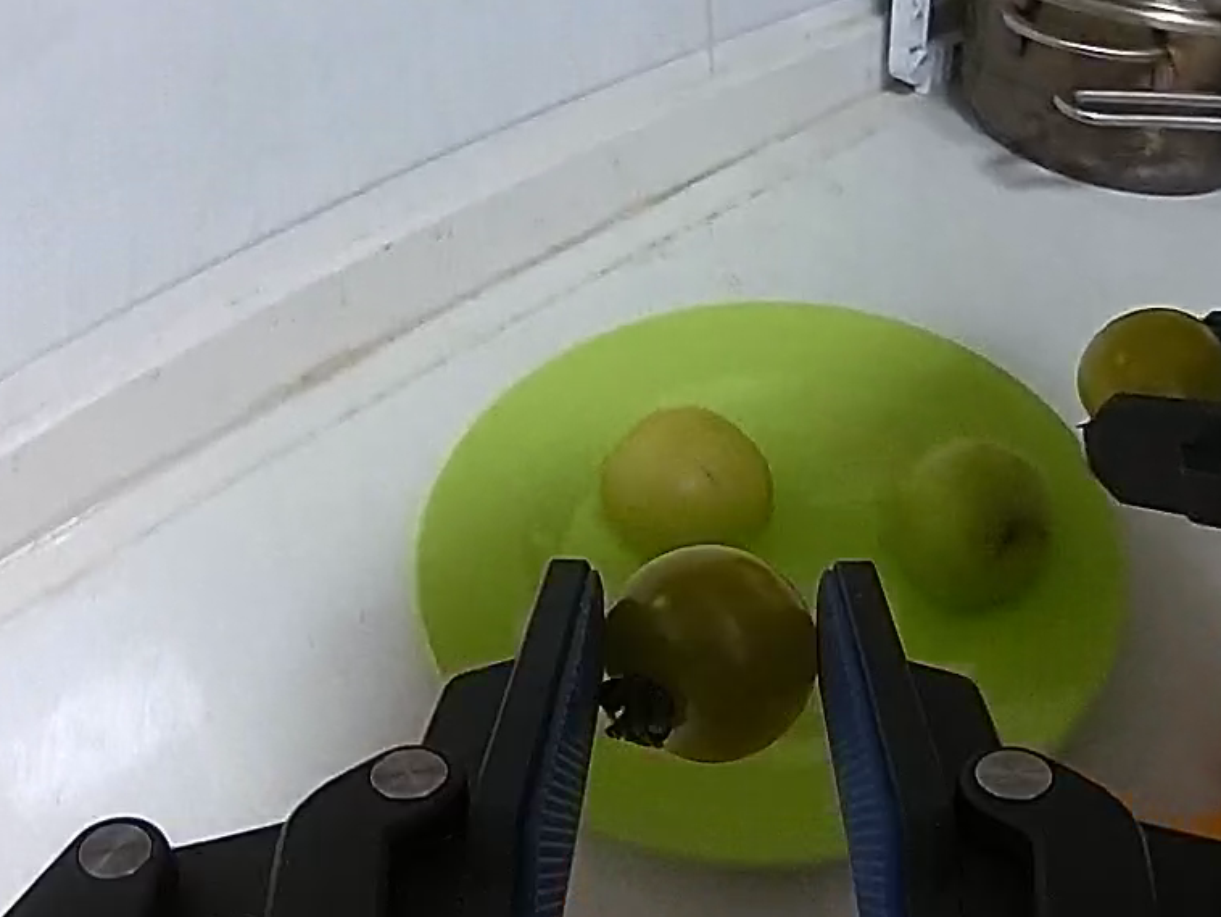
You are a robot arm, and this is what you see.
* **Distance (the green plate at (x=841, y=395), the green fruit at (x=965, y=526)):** 10 centimetres
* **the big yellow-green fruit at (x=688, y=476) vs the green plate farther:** The green plate
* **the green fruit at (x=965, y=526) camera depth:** 27 centimetres
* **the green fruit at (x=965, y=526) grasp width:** 5 centimetres
